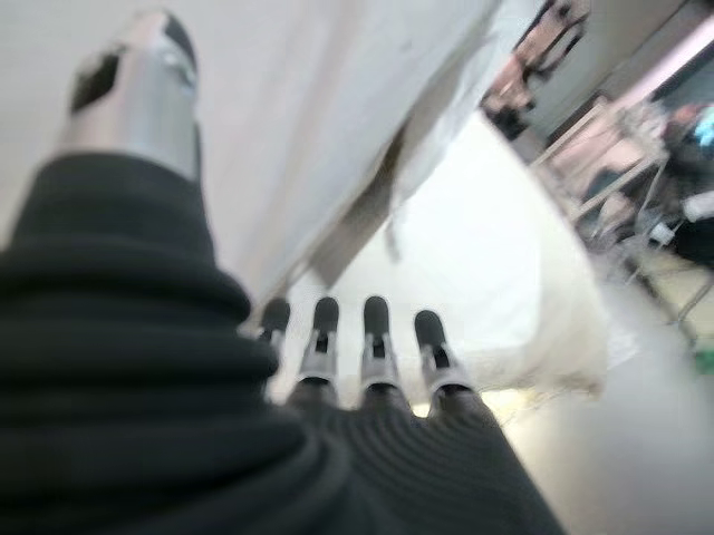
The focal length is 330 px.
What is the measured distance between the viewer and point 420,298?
0.47m

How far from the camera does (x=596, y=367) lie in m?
0.86
